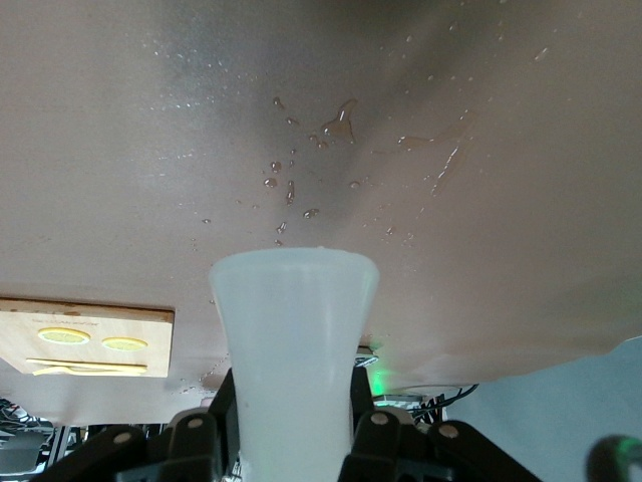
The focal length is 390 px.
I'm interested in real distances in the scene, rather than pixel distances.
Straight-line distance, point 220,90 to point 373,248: 21 centimetres.
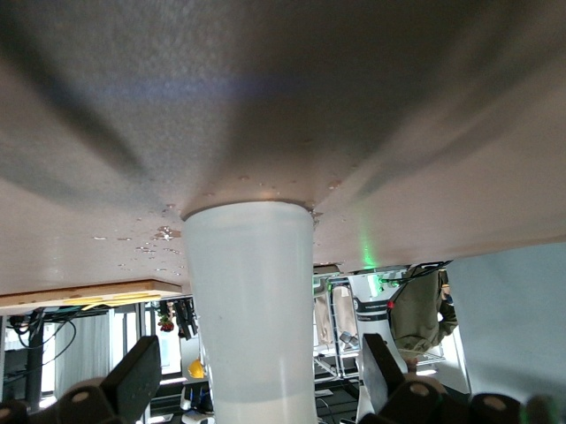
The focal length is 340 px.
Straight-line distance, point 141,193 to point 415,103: 10 centimetres.
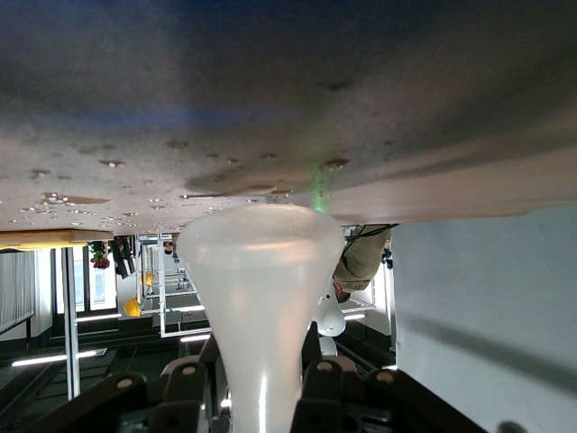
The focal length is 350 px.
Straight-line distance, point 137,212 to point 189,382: 13 centimetres.
